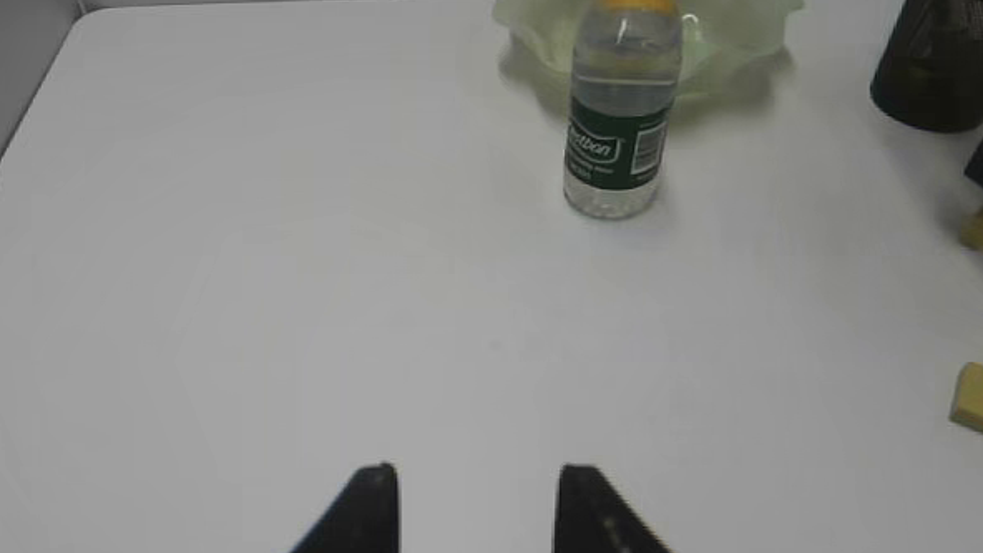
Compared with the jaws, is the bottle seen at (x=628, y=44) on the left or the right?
Right.

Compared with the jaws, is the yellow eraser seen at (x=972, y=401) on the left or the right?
Right.

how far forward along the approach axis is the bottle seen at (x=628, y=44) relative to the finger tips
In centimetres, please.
34.1 cm.

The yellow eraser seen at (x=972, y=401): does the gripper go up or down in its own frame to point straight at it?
Down.

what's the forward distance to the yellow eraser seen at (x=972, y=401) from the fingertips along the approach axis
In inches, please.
10.0 in.

